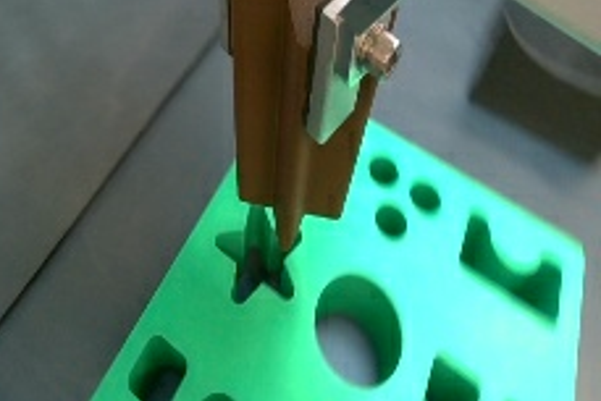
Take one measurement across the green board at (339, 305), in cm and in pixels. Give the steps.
Physical size: about 26.6 cm
Edges: (150, 305), (578, 305)
Size in the image = 578 - 150 = 428 px
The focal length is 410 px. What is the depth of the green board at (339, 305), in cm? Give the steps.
Distance from the camera = focal length * physical size / size in the image = 410 * 26.6 / 428 = 25.5 cm
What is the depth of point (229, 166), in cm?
35.1
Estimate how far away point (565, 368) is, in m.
0.238
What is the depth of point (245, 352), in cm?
23.6
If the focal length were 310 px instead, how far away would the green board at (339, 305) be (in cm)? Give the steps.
Distance from the camera = focal length * physical size / size in the image = 310 * 26.6 / 428 = 19.3 cm
